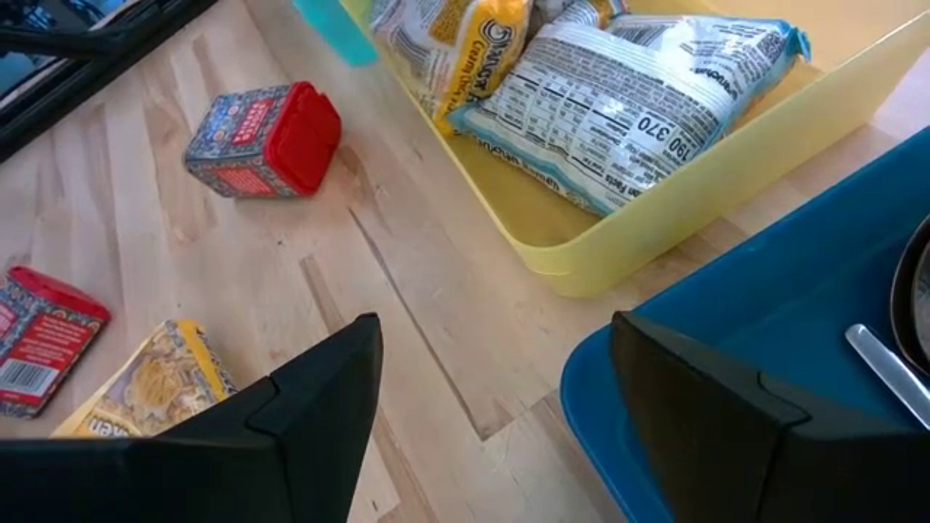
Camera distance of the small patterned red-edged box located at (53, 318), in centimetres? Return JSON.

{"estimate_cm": 30.1}

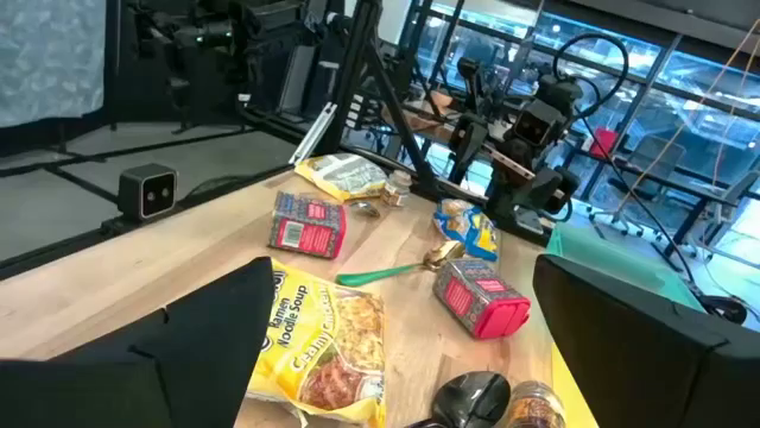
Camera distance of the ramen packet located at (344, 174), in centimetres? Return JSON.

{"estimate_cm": 63.1}

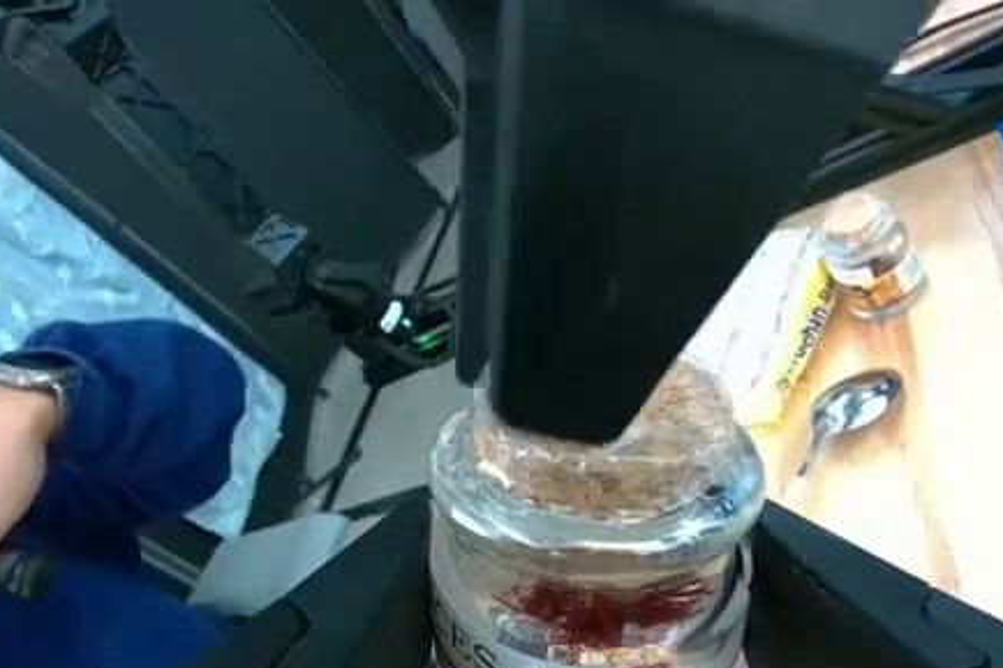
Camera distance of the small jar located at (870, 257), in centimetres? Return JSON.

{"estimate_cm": 37.4}

